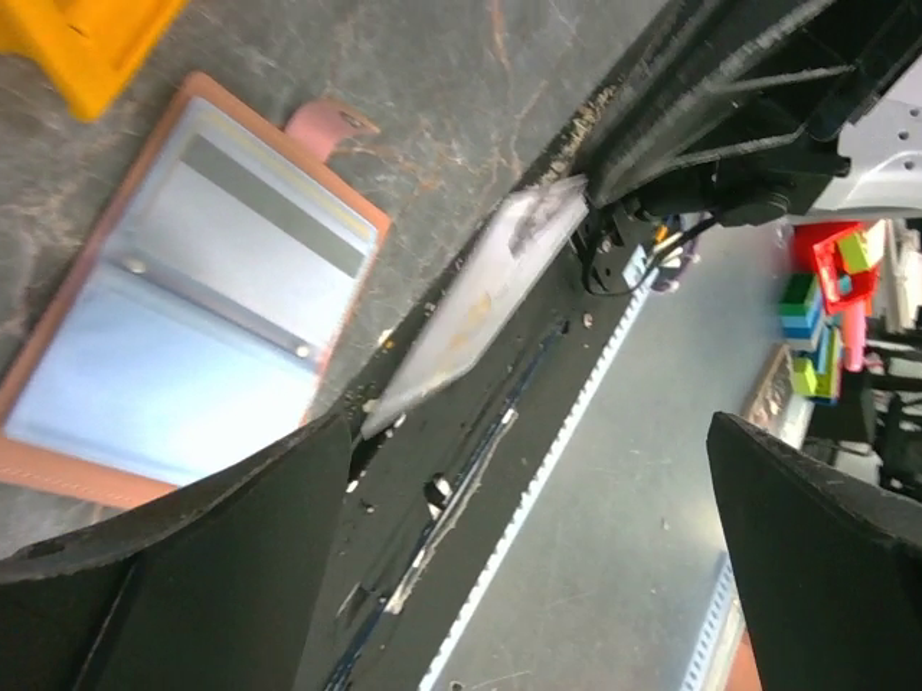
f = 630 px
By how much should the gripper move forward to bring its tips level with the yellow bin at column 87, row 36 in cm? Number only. 9.6
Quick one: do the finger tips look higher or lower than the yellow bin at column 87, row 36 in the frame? lower
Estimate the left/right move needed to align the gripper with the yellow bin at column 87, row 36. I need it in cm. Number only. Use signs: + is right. -12.2
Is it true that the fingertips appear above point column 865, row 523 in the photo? yes
